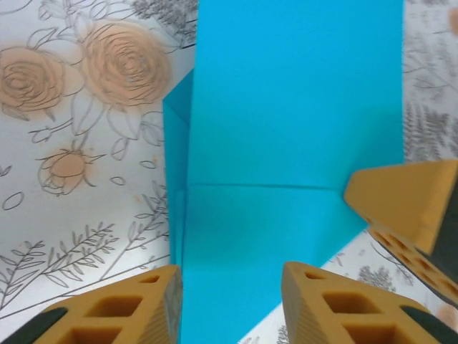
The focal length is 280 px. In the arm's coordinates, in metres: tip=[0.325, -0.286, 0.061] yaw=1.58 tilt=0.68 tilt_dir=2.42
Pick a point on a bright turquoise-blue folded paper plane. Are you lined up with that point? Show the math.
Bright turquoise-blue folded paper plane: at (286, 107)
Spot straight below the gripper: (199, 258)
Offset right in the image: about 0.036 m
Offset up in the image: about 0.064 m
Image right, in the arm's axes = (cos(yaw), sin(yaw)) = (cos(1.58), sin(1.58)) = (-0.009, 1.000)
Image up, in the arm's axes = (-sin(yaw), cos(yaw)) = (-1.000, -0.009)
Move = offset right * image right + offset up * image up = 0.036 * (-0.009, 1.000) + 0.064 * (-1.000, -0.009) = (-0.064, 0.035) m
Target = tip + move = (0.325, -0.286) + (-0.064, 0.035) = (0.261, -0.251) m
Length of the move = sqrt((-0.064)^2 + 0.035^2) = 0.073 m
Lined up (within 0.02 m)? 0.073 >= 0.02, so no
